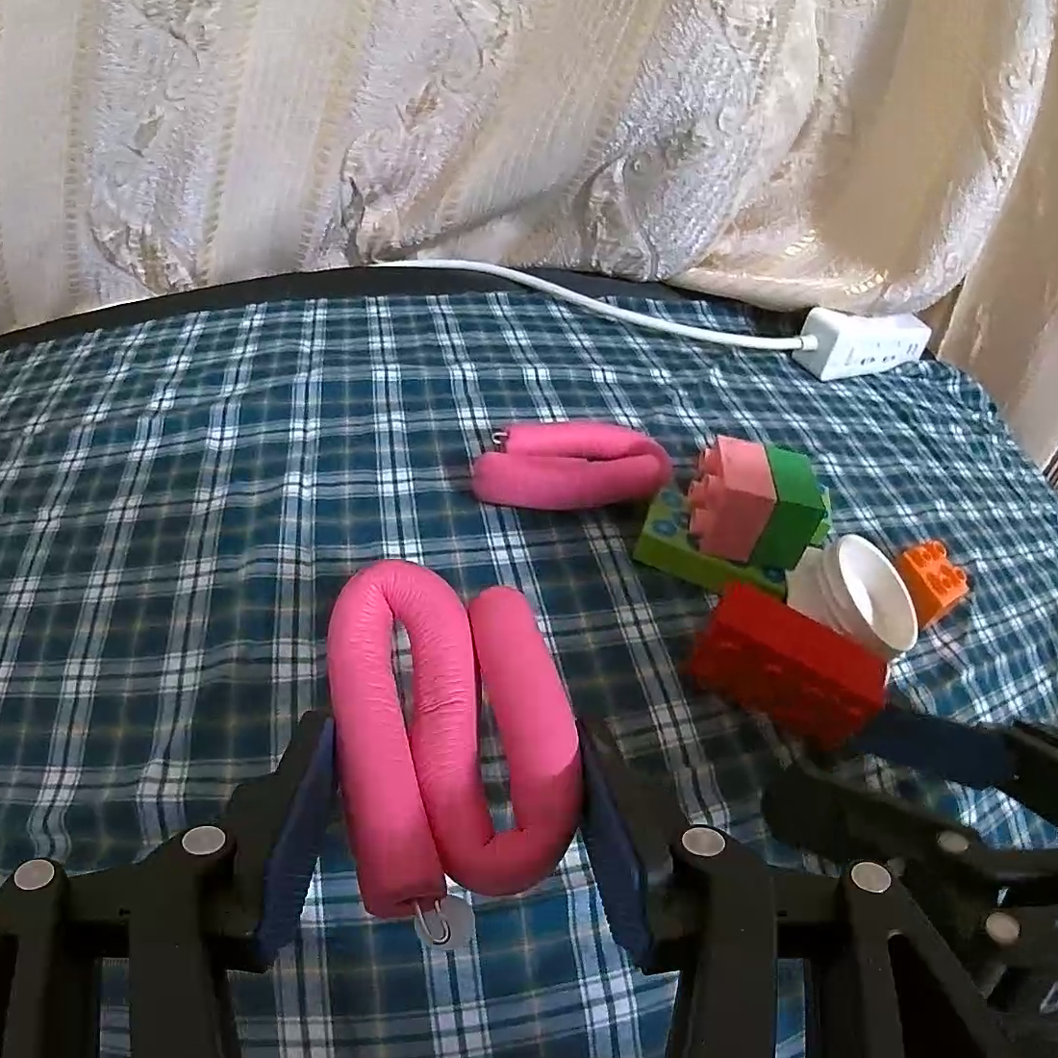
In image terms, which way, left or right, should the gripper shift to go from the red block at [782, 665] over to the bent pink foam roller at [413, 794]?
Answer:
left
For a person standing opposite the camera and facing it, which side of the bent pink foam roller is the orange block at [926, 568] on from their point of view, left or right?
Answer:
left
To make the white power strip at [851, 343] as far from the camera as the bent pink foam roller, which way would the white power strip need to move, away from the camera or toward the camera?
Answer:
toward the camera
Which is safer from a crop that removes the bottom part of the photo, the bent pink foam roller or the orange block at [926, 568]?
Answer:
the orange block
Suppose a person claims the white power strip is farther from the lens than the orange block at [926, 568]. Is that person wrong or right?
Answer:
right
